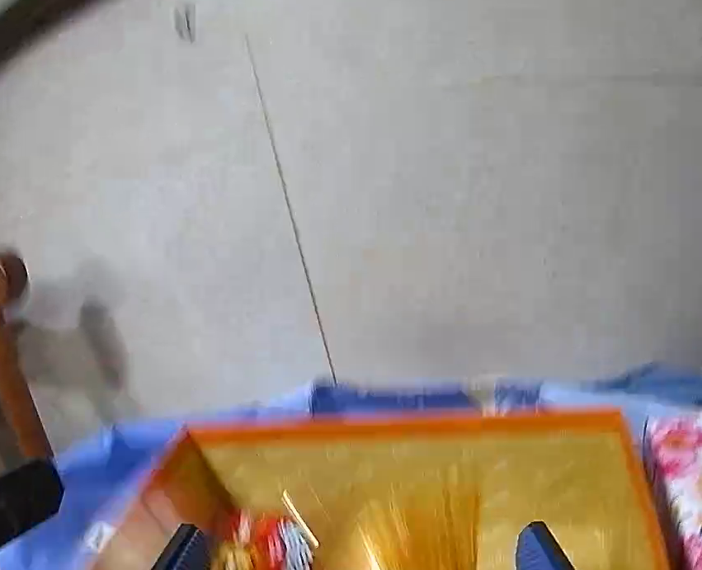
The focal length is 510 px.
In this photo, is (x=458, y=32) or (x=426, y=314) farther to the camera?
(x=426, y=314)

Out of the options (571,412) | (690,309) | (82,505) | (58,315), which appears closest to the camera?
(571,412)

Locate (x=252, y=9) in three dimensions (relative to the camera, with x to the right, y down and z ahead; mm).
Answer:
(-90, -263, 421)

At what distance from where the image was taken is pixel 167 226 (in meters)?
0.519

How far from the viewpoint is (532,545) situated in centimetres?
9.7

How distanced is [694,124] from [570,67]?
0.126 meters

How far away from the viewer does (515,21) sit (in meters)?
0.382

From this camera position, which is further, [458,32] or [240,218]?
[240,218]

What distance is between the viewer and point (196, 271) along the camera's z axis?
20.95 inches

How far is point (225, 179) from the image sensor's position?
19.21 inches

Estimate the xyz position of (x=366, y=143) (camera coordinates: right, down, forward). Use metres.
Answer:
(0.013, -0.129, 0.449)

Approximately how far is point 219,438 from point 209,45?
36.2cm

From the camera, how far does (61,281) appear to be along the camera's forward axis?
1.892 feet

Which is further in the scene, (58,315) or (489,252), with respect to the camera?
(58,315)

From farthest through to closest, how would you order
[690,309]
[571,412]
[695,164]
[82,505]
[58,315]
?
1. [58,315]
2. [82,505]
3. [690,309]
4. [695,164]
5. [571,412]

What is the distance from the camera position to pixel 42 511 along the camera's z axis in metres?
0.117

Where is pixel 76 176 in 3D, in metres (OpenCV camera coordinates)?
(-0.311, -0.140, 0.518)

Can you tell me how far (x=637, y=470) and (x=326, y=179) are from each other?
354 millimetres

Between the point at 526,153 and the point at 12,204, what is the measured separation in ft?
1.954

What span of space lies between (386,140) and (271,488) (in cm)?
31.7

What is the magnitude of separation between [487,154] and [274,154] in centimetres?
19.4

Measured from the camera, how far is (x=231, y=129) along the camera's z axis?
46.9 centimetres

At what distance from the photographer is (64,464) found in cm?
47.7
